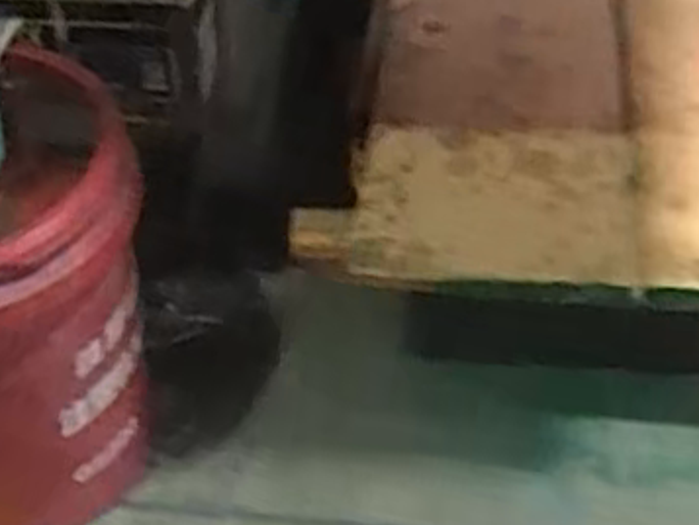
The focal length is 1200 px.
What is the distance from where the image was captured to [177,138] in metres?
1.056

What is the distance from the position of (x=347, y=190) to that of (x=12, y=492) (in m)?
0.439

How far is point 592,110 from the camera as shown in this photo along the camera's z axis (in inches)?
46.60

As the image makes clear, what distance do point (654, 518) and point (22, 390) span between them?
56.2 cm

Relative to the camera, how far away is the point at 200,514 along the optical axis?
1.091 metres

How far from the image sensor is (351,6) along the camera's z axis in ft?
4.261

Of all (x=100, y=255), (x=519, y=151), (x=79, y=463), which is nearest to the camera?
(x=100, y=255)

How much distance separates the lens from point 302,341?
48.09 inches

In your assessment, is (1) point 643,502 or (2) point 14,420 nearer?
(2) point 14,420

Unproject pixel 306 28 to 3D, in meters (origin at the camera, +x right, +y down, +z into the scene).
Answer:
(-0.048, -0.262, 1.335)

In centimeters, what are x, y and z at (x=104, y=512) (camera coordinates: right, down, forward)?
(-22.4, 22.8, 110.6)

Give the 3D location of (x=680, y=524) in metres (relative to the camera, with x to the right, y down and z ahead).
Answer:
(0.293, 0.231, 1.080)

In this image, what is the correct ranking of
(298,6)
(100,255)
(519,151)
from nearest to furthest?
(100,255)
(519,151)
(298,6)

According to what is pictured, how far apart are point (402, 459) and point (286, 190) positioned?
30.0 cm

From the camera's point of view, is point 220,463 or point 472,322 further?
point 472,322

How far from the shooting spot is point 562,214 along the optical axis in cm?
110.2

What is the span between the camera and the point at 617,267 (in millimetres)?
1069

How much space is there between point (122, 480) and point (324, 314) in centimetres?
26.8

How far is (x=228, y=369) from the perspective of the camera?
1.213 metres

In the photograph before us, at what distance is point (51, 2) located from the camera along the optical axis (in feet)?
3.201

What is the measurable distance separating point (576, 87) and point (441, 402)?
338 millimetres

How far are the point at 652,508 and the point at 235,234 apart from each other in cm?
51.4

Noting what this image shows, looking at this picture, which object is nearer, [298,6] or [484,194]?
[484,194]
